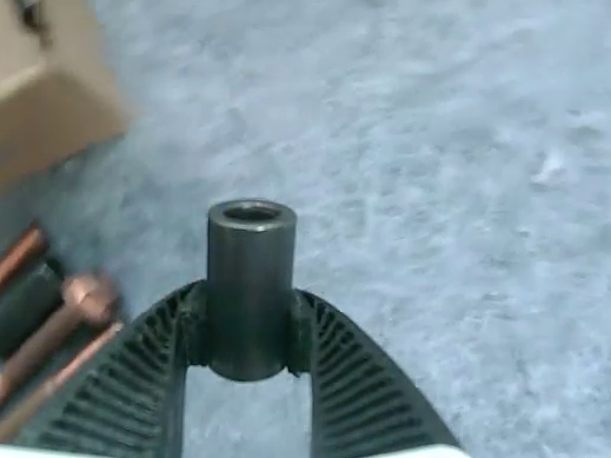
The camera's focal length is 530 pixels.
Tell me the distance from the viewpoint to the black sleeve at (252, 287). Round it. About 11 cm
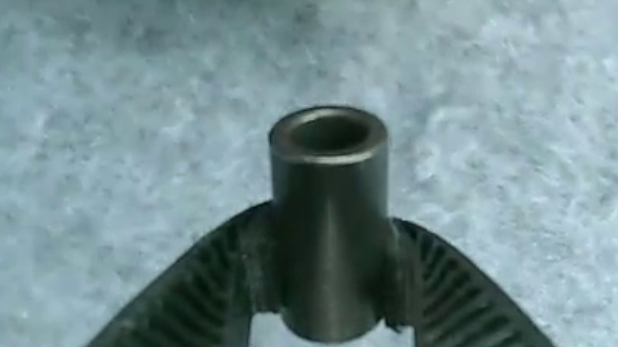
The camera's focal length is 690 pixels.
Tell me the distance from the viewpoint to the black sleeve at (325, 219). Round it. About 11 cm
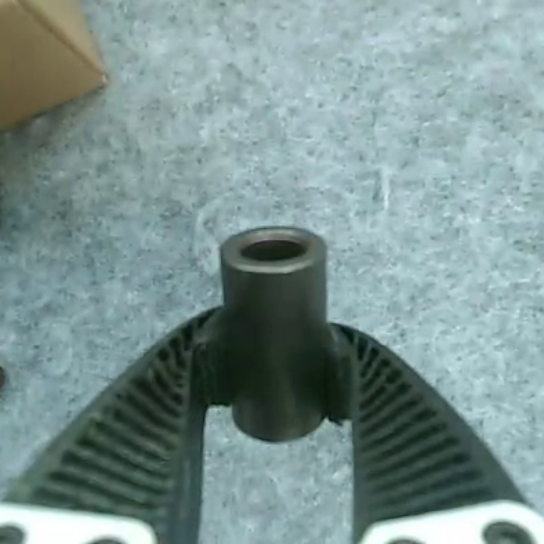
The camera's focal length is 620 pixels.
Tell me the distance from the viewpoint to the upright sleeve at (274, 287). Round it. About 10 cm
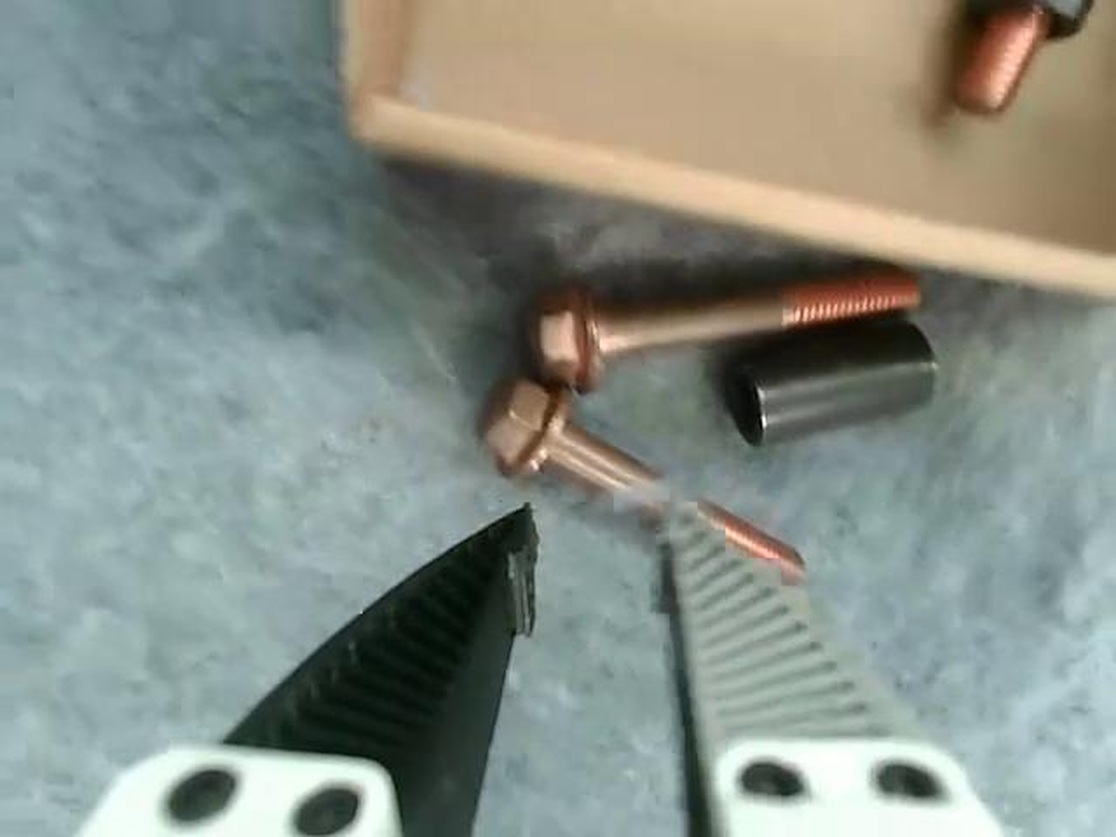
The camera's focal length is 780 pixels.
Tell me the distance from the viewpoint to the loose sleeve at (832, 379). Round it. About 15 cm
